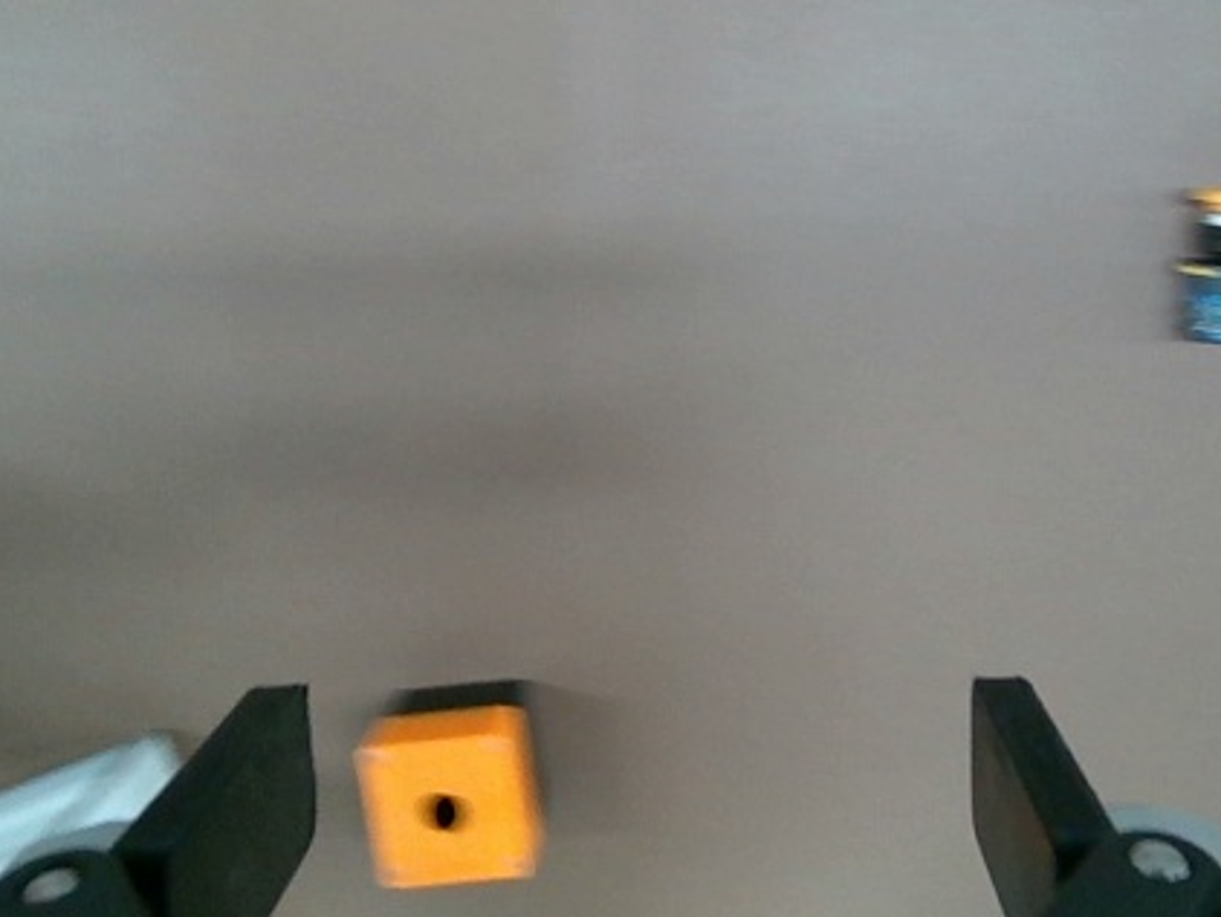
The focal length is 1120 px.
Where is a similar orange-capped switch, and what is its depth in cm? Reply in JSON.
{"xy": [449, 765], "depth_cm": 55.8}
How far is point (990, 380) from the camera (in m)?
0.59
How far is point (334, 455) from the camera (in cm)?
60.4
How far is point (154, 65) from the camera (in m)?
0.58
